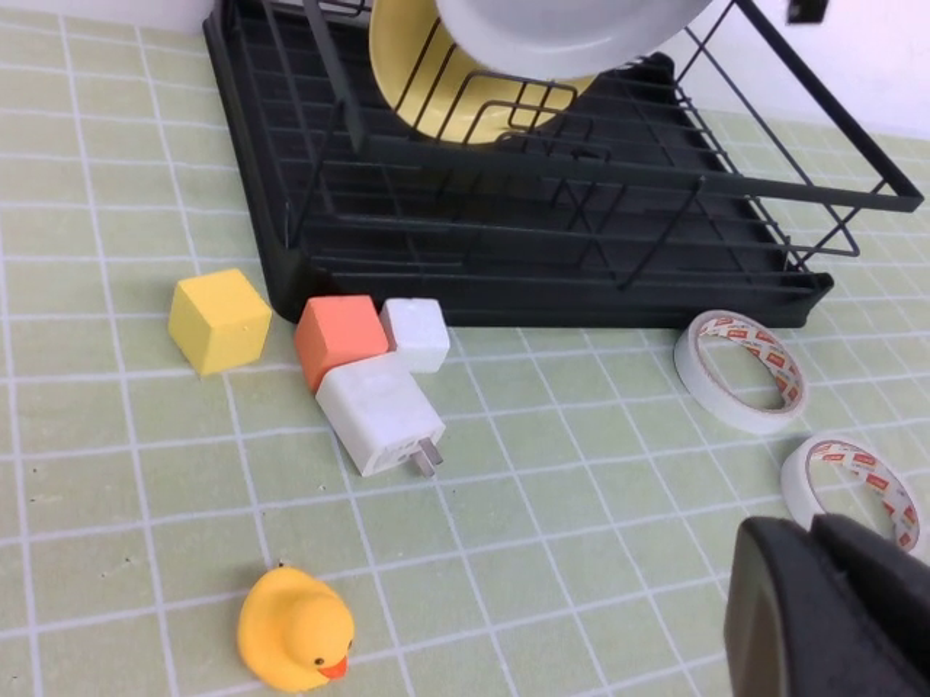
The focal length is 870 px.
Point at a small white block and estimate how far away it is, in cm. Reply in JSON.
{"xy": [411, 320], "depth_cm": 49.3}
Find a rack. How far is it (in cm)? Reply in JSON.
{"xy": [608, 214], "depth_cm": 65.4}
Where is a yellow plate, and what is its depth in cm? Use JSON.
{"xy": [401, 22], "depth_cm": 55.7}
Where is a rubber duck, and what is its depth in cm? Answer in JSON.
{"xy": [295, 623], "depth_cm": 35.2}
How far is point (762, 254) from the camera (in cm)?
68.7
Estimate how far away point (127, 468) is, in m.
0.409
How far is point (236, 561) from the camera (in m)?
0.397
